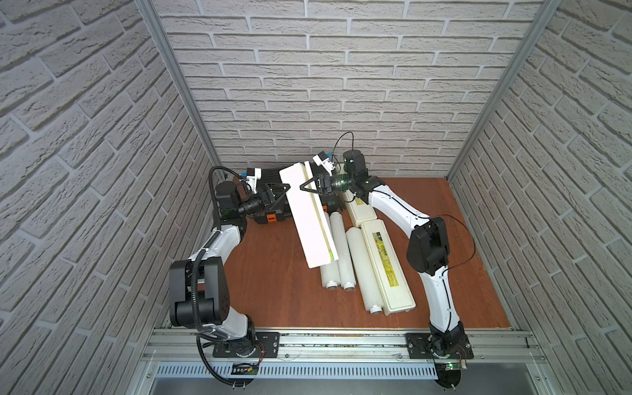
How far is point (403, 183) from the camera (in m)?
1.215
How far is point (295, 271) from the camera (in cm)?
90.7
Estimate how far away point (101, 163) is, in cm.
57.8
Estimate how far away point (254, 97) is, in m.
0.950
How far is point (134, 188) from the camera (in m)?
0.684
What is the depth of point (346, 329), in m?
0.803
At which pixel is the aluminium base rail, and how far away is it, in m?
(314, 347), 0.769 m
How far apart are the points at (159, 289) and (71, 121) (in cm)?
55.5
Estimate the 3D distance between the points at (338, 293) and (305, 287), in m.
0.123
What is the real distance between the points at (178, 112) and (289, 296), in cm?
80.4
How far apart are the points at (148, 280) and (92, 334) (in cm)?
19.3
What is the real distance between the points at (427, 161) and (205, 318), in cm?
114.1
